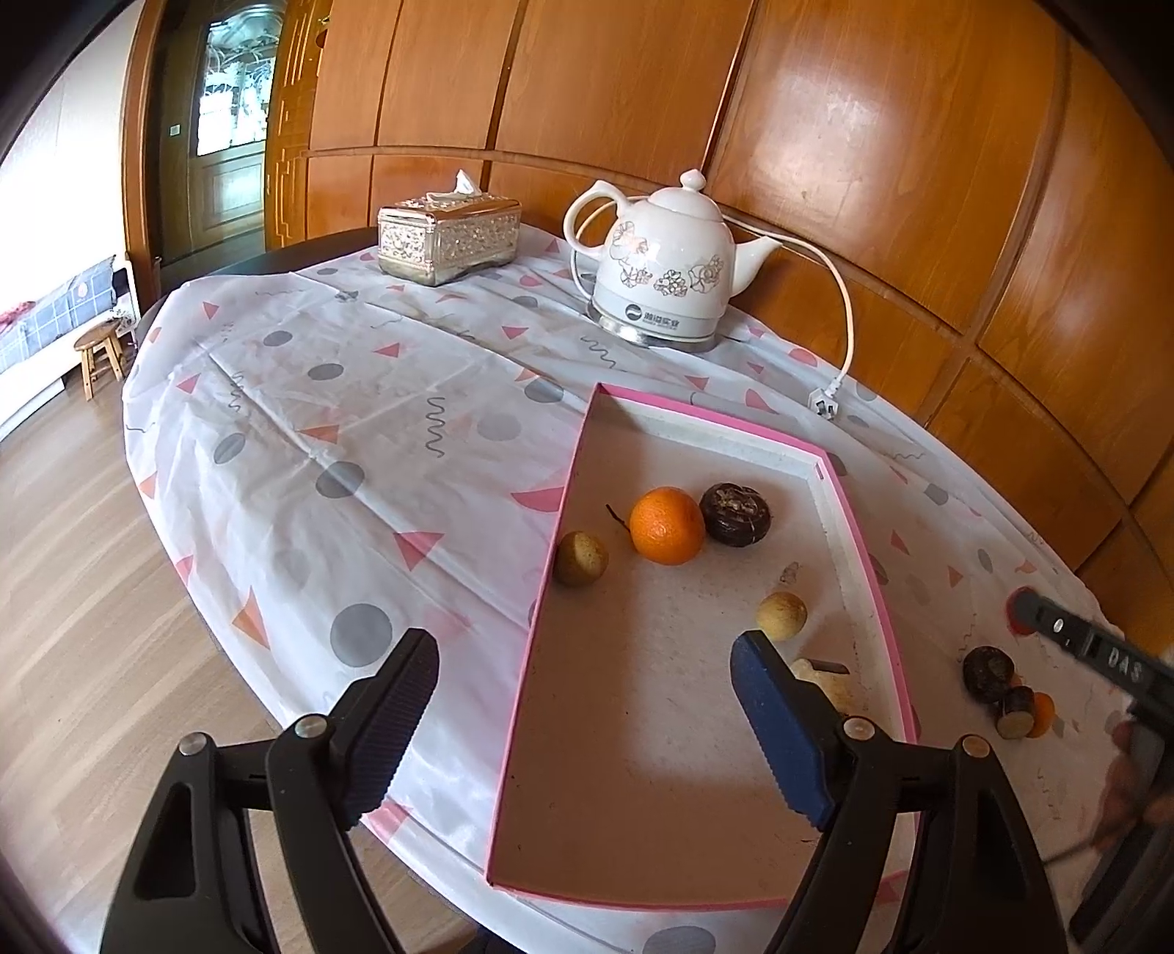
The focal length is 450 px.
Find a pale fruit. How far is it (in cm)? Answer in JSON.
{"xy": [580, 558], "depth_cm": 20.4}
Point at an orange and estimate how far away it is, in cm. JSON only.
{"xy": [666, 525], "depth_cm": 21.6}
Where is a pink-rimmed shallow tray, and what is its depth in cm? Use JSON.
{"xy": [637, 793], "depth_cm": 15.3}
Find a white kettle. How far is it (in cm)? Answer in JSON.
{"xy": [670, 260], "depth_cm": 38.4}
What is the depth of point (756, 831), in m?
0.145
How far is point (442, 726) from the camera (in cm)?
16.2
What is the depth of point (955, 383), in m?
0.396
